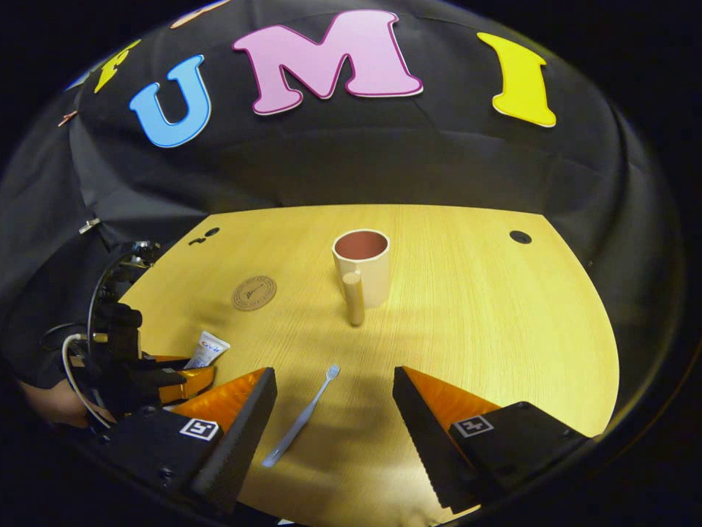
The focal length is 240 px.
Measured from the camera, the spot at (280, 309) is 14 inches away.
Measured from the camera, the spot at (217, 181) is 23 inches away.
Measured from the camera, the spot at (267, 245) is 21 inches away.
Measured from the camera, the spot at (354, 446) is 7 inches away.
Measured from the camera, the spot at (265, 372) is 5 inches away.
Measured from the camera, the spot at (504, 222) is 18 inches away.
